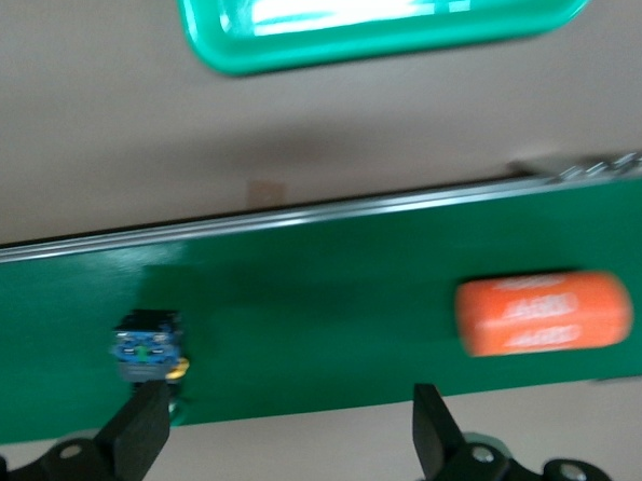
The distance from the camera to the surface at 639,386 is 39 cm.
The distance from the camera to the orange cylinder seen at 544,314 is 25 cm.
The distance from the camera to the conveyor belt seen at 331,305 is 28 cm.
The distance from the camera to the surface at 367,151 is 31 cm.
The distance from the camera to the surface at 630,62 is 28 cm.
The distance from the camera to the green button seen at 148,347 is 27 cm.
